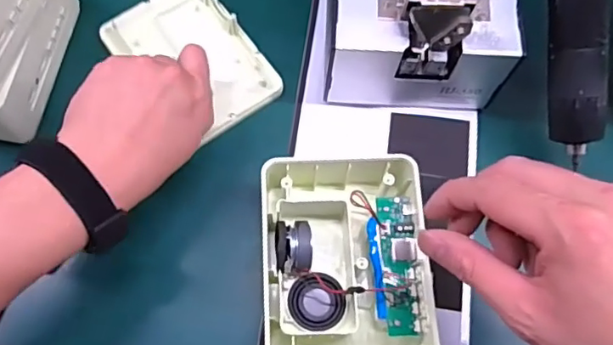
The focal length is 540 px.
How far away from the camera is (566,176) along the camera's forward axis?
10.24 inches

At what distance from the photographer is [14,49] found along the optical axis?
14.63 inches

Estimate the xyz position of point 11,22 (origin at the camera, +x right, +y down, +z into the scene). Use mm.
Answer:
(-203, -103, 361)

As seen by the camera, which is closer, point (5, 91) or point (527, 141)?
point (5, 91)

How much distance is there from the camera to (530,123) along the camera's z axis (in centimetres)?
44.3

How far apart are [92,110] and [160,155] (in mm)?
48

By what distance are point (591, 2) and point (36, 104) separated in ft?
1.31

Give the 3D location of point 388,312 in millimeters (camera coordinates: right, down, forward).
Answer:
(53, 91, 358)

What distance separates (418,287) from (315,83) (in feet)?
0.60

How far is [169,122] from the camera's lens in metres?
0.33

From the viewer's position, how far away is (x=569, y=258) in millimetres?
235

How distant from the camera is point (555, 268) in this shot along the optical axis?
9.48 inches

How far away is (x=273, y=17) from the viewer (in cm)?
46.1

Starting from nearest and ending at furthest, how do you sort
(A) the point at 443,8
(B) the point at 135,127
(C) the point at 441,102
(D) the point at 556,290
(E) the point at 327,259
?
(D) the point at 556,290 < (B) the point at 135,127 < (A) the point at 443,8 < (E) the point at 327,259 < (C) the point at 441,102

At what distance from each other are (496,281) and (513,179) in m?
0.05

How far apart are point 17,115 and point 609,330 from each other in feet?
1.28

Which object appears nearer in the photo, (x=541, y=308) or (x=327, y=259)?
(x=541, y=308)

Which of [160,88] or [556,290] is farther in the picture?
[160,88]

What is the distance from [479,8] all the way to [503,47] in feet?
0.10

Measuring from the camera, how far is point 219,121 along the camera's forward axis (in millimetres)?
419

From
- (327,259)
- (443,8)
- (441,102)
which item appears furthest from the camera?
(441,102)

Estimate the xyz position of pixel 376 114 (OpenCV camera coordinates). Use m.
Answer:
(0.055, -0.046, 0.438)

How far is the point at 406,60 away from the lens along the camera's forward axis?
0.38 metres
